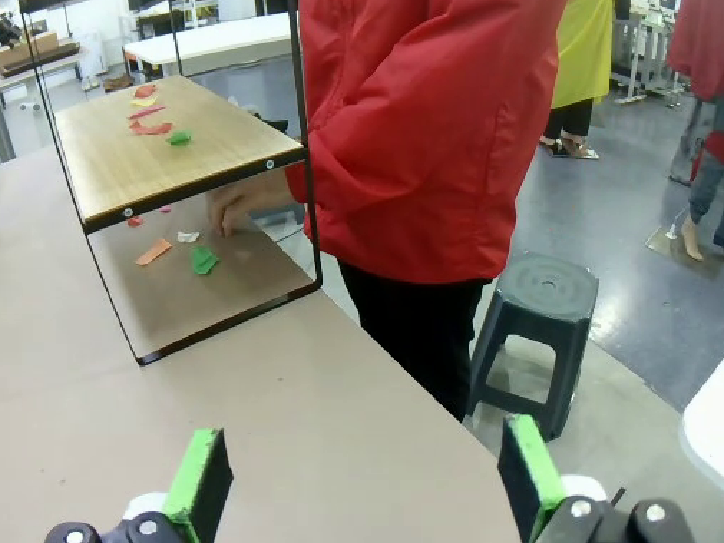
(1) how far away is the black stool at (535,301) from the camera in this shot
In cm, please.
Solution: roughly 120.3 centimeters
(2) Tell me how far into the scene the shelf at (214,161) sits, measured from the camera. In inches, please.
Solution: roughly 17.2 inches
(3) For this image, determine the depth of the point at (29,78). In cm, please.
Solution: roughly 173.3 centimeters
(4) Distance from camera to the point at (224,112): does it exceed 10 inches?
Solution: yes
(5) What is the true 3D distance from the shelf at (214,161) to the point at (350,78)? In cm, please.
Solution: roughly 19.7 centimeters
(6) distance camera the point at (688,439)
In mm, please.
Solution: roughly 364 millimeters
